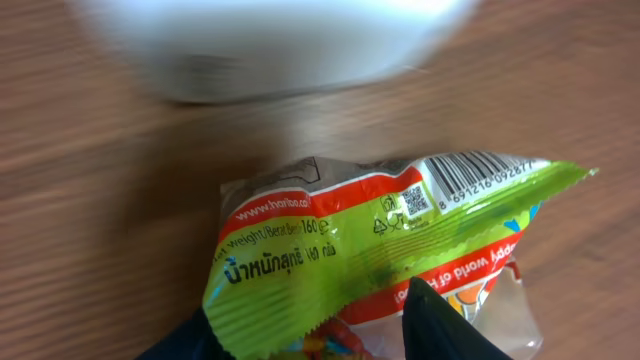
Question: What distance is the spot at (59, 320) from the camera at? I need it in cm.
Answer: 11.8 cm

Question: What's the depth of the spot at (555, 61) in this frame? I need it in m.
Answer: 0.140 m

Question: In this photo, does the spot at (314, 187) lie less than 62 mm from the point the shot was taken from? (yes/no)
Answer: No

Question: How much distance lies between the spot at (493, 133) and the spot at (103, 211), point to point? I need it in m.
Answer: 0.158 m

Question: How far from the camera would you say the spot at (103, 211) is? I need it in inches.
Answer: 4.6 in

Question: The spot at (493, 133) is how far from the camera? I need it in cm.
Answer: 13.8 cm

